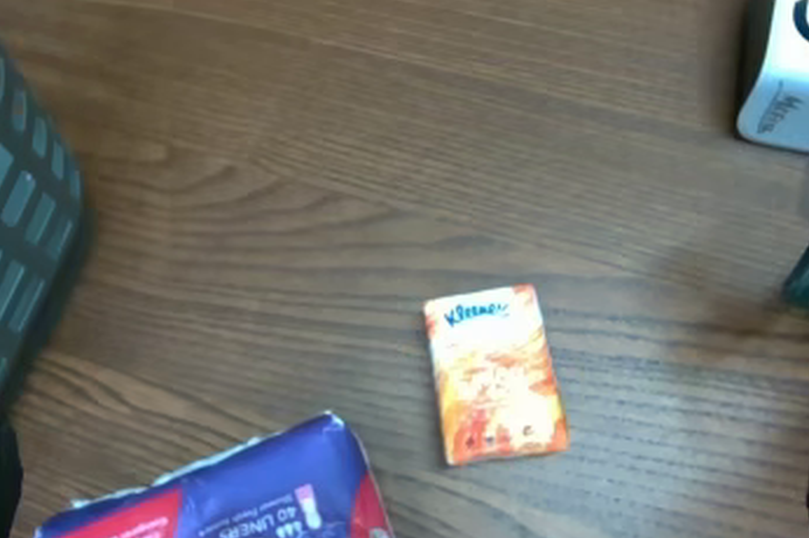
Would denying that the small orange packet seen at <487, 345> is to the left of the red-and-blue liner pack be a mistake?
No
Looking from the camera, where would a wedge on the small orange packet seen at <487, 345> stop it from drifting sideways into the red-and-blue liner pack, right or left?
Left
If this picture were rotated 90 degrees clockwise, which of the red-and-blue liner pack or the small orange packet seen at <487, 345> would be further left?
The red-and-blue liner pack
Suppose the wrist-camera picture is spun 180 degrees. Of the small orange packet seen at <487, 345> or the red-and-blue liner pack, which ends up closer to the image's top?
The red-and-blue liner pack
